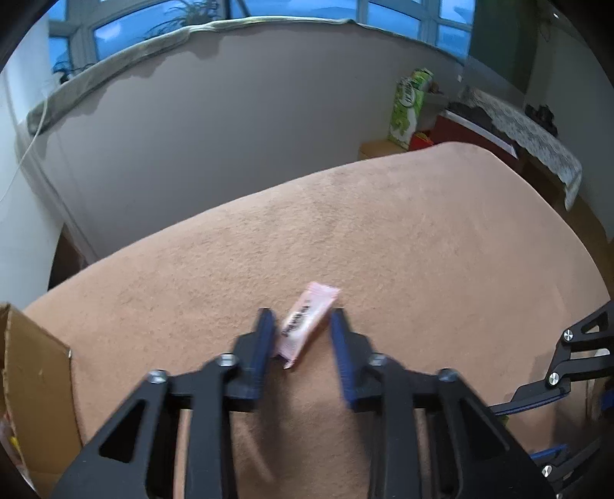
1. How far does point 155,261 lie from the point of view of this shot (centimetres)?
14.8 cm.
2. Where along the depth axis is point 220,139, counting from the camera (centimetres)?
51.0 cm.
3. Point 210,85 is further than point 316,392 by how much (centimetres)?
29.4 cm.
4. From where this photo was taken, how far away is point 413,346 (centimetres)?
11.6 cm.
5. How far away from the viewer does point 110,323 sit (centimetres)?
11.6 cm.
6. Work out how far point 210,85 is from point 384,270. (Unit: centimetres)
53.1 cm.
